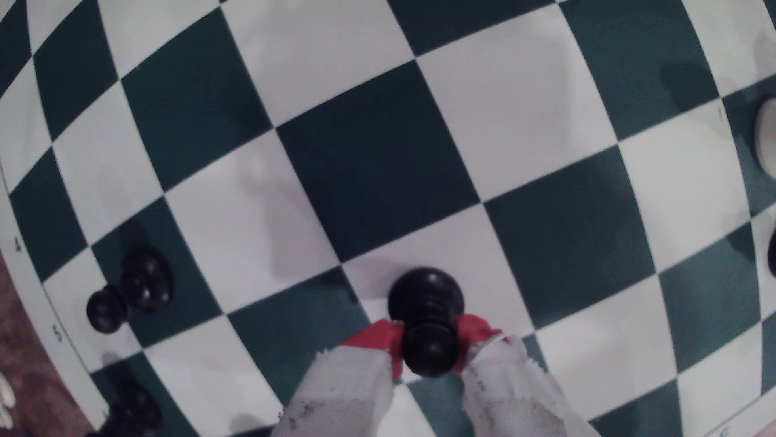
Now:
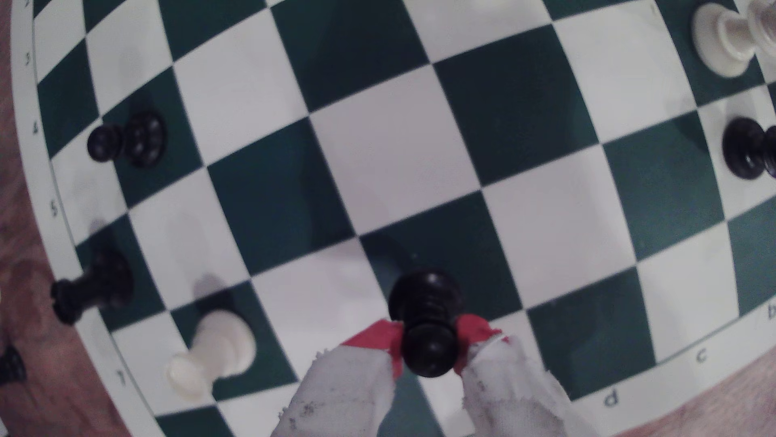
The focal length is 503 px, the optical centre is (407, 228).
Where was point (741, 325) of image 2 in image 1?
[761, 402]
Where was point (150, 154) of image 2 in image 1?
[159, 301]
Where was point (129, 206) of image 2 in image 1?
[143, 345]
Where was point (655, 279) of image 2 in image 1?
[692, 385]
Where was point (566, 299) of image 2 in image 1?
[610, 415]
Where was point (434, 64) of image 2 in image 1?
[487, 203]
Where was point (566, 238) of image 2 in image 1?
[616, 366]
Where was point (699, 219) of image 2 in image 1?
[738, 324]
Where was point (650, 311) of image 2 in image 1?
[684, 410]
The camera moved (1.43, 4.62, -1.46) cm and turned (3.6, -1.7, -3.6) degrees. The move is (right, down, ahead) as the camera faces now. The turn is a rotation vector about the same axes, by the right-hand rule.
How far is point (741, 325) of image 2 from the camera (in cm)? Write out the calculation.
Match in image 1: (761, 402)
Lens distortion: too large to triangulate
Estimated depth ≈ 13.0 cm
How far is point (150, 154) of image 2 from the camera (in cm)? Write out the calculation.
Match in image 1: (159, 301)
Lens distortion: too large to triangulate
Estimated depth ≈ 13.4 cm
